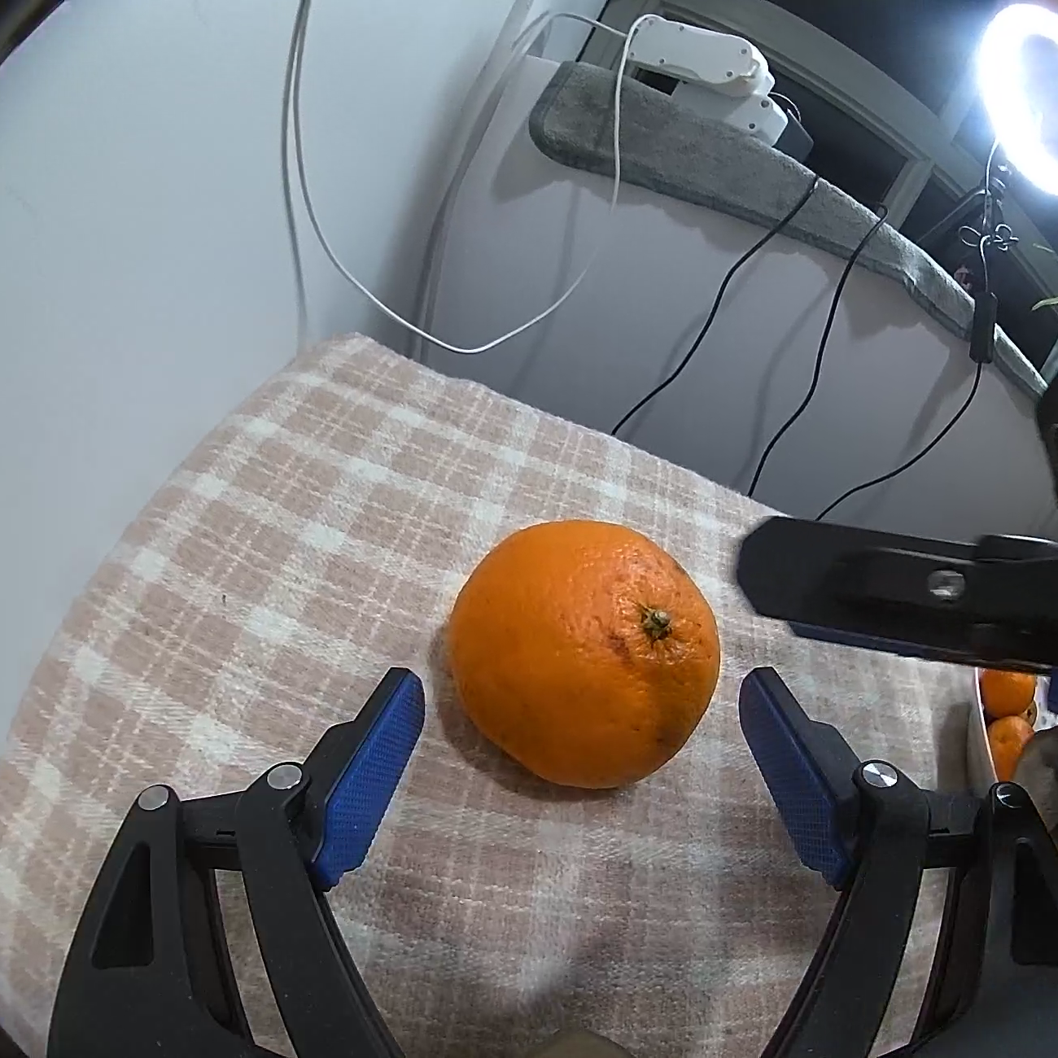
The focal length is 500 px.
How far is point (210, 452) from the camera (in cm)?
15.0
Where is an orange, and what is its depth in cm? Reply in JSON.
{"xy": [584, 656], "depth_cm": 10.4}
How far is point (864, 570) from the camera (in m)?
0.07
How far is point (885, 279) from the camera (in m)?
0.32
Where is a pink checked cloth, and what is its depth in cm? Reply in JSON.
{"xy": [267, 570], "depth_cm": 13.5}
